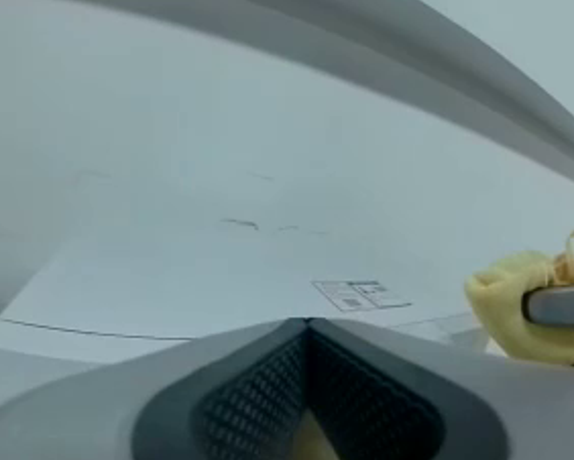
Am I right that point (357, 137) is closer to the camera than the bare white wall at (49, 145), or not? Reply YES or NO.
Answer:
NO
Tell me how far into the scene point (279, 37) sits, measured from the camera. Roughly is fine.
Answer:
557 mm
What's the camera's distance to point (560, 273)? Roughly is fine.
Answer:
178 mm
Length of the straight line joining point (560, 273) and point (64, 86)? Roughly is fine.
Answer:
712 mm
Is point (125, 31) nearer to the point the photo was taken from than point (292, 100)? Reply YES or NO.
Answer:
YES
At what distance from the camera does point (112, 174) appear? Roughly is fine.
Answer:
511 mm
